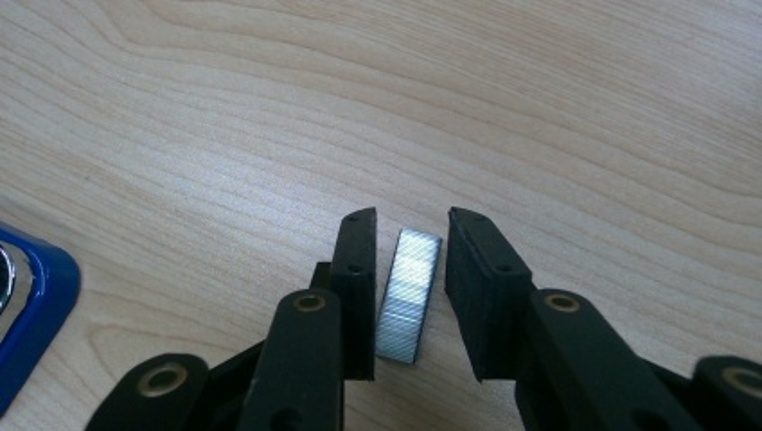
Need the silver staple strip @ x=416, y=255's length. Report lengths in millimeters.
34 millimeters
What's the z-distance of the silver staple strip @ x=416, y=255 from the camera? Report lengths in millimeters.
110 millimeters
